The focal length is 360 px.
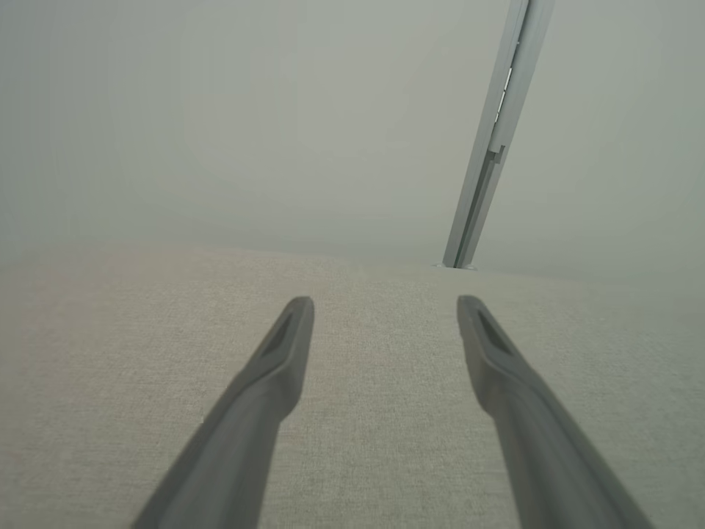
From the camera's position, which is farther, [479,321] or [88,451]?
[88,451]

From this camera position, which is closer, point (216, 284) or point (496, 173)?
point (216, 284)

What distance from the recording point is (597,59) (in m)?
0.599

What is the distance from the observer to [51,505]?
17.2 centimetres

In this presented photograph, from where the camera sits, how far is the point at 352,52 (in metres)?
0.591

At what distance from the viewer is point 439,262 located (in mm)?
750

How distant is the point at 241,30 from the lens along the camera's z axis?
1.884 feet

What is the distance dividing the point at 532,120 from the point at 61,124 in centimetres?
80.5

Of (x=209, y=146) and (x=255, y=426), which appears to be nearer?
(x=255, y=426)

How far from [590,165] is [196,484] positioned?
82.9cm

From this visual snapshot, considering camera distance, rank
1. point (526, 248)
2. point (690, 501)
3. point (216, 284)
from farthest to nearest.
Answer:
point (526, 248)
point (216, 284)
point (690, 501)

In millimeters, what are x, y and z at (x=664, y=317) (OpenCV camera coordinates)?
(389, 66, 400)

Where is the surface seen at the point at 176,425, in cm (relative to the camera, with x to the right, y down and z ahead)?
(-10.2, 9.4, 21.4)

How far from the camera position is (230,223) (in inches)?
27.77

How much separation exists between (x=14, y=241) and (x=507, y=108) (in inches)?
37.24

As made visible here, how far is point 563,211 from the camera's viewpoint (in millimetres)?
716

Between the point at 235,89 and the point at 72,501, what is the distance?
591mm

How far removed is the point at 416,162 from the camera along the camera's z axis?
666 millimetres

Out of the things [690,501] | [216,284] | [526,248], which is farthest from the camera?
[526,248]

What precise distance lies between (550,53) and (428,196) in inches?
12.72

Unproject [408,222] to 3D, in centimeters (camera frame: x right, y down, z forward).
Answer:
(11.3, -8.3, 71.4)

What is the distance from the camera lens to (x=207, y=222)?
703 mm

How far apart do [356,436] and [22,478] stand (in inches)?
6.71
